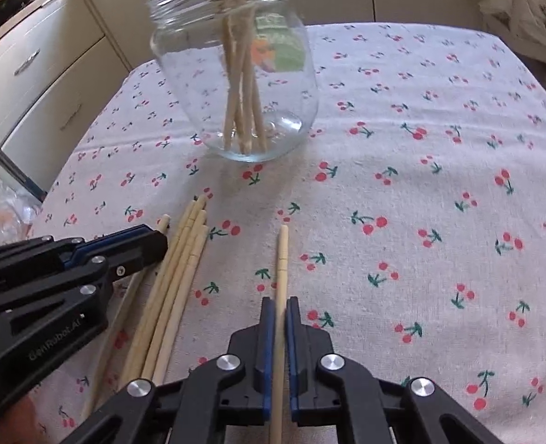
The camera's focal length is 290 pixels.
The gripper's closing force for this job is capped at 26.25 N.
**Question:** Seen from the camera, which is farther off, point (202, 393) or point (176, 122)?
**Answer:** Point (176, 122).

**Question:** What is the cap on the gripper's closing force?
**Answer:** The closing force is capped at 26.25 N.

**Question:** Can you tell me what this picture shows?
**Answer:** A black gripper is reaching toward a thin wooden stick on a floral tablecloth, with more sticks lying to the left and a clear jar holding others behind.

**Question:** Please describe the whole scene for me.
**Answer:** A light cloth printed with small red flowers and green leaves covers the table. A clear jar with some wooden sticks inside stands at the back, a few more sticks lie together on the left, and one lies by itself near the middle. Black mechanical parts with visible screws reach in from the left and the bottom.

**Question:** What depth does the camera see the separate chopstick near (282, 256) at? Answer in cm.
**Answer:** Roughly 14.1 cm.

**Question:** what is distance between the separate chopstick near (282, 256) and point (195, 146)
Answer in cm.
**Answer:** Roughly 12.1 cm.

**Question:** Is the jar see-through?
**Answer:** Yes, it's clear.

